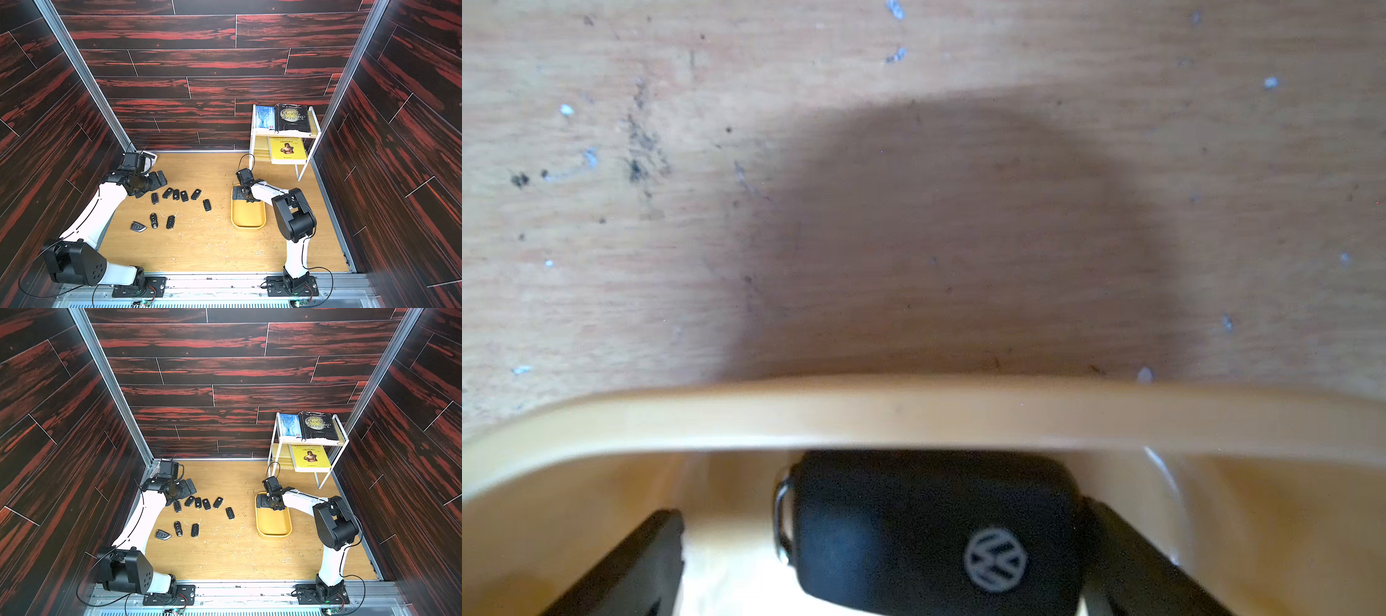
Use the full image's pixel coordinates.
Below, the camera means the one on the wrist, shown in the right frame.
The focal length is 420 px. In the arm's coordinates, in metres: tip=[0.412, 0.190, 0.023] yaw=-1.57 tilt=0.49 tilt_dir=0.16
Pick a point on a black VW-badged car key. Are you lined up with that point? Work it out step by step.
Black VW-badged car key: pixel (937, 542)
Spot straight below the gripper: (872, 529)
Offset right in the image: about 0.014 m
Offset up in the image: about 0.003 m
Image right, in the arm's axes = (cos(yaw), sin(yaw)) = (cos(-1.57), sin(-1.57)) = (0.001, -1.000)
Image up, in the arm's axes = (-sin(yaw), cos(yaw)) = (1.000, 0.001)
Move = offset right * image right + offset up * image up = 0.014 * (0.001, -1.000) + 0.003 * (1.000, 0.001) = (0.003, -0.014) m
Goal = tip + move = (0.412, 0.190) + (0.003, -0.014) = (0.415, 0.176) m
Distance to move = sqrt(0.003^2 + (-0.014)^2) = 0.014 m
Lined up (within 0.02 m)? 0.014 < 0.02, so yes
